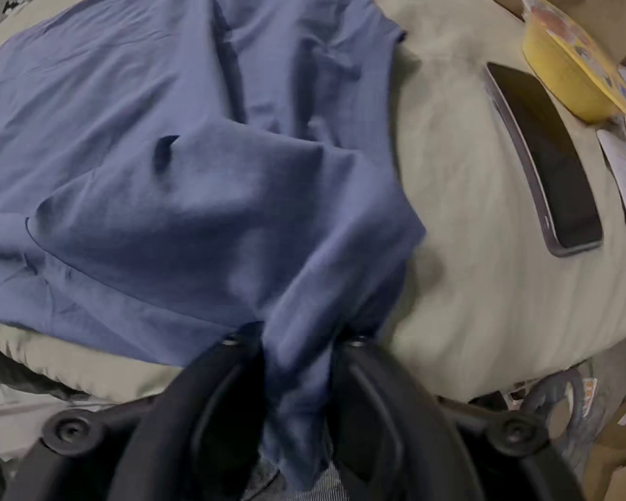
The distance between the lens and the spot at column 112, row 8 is 18 centimetres.
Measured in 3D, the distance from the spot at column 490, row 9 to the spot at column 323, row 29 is 28 centimetres.
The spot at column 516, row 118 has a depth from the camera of 15 centimetres.
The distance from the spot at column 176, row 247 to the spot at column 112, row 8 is 34 centimetres.
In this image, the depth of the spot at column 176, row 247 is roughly 11 centimetres.
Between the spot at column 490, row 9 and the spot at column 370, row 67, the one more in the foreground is the spot at column 370, row 67.
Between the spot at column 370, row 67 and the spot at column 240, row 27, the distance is 11 centimetres.
